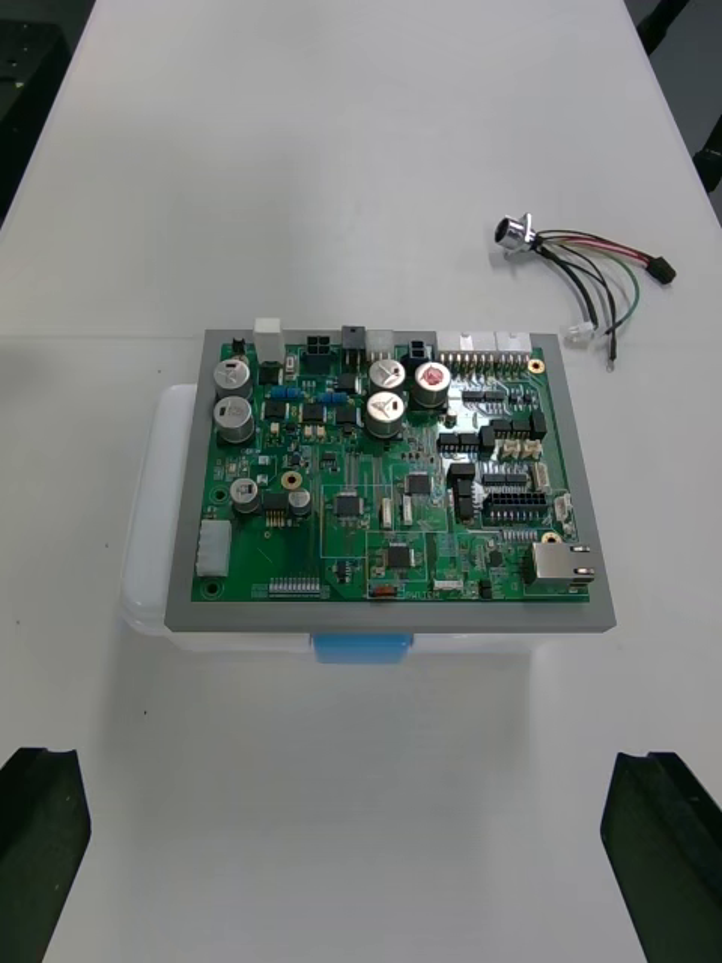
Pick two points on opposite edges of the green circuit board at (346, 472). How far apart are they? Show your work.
Real span ≈ 17.0 cm
Edge pixels: (206, 472), (564, 472)
Span in the image = 564 - 206 = 358 px
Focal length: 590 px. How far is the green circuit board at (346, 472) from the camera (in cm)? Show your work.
Depth = focal length × real span / span in the image = 590 × 17.0 / 358 = 28.0 cm
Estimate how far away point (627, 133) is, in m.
0.669
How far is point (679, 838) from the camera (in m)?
0.077
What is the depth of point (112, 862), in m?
0.330
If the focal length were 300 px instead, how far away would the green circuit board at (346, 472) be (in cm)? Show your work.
Depth = focal length × real span / span in the image = 300 × 17.0 / 358 = 14.2 cm
